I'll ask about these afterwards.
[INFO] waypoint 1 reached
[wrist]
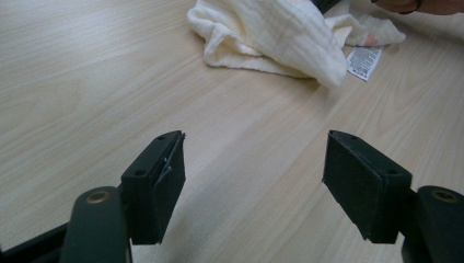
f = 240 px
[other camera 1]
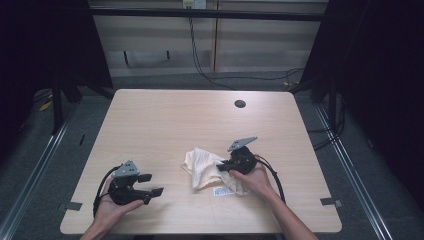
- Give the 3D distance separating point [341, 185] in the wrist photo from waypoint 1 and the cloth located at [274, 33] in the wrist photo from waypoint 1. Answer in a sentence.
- That's roughly 15.2 cm.
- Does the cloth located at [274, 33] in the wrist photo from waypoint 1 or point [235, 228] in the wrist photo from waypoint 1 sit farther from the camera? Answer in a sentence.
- The more distant is the cloth located at [274, 33] in the wrist photo from waypoint 1.
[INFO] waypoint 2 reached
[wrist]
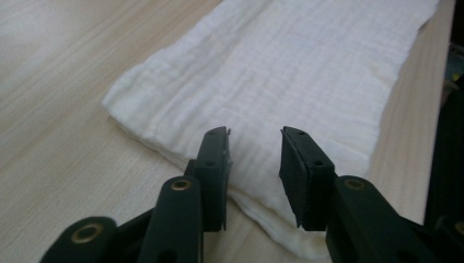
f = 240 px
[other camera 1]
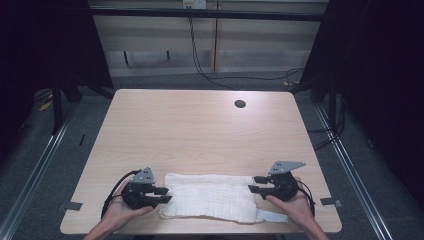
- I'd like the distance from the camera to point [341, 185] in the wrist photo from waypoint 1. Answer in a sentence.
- It's about 9.0 cm away.
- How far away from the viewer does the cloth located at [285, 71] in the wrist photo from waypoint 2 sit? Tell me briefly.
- Roughly 16.2 cm from the viewpoint.
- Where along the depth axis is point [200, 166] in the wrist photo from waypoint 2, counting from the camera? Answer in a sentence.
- It's about 7.3 cm away.
